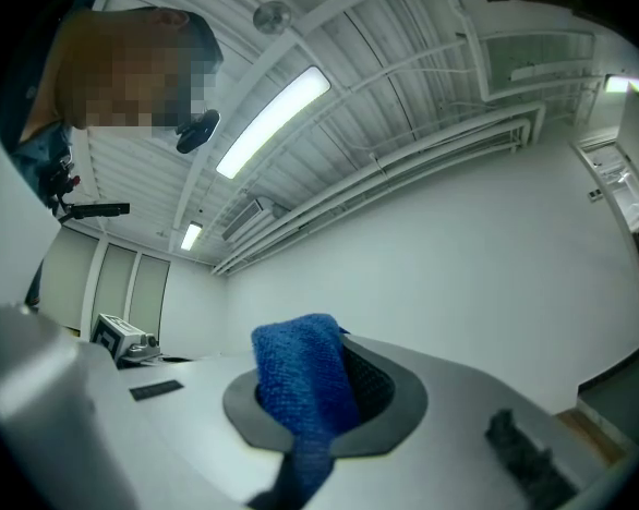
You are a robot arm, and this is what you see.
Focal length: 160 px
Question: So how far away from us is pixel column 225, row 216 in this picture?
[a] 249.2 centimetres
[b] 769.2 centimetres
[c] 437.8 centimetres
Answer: [a] 249.2 centimetres

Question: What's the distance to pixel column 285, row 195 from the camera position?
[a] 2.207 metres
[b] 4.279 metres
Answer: [a] 2.207 metres

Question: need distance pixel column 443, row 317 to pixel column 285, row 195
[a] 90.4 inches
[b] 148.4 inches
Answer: [a] 90.4 inches

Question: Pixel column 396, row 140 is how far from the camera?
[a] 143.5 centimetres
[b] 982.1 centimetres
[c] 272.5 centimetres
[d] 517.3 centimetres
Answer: [a] 143.5 centimetres

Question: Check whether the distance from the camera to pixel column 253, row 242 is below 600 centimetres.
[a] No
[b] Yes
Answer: [b] Yes

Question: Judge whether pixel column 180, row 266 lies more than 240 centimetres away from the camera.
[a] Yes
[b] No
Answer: [a] Yes

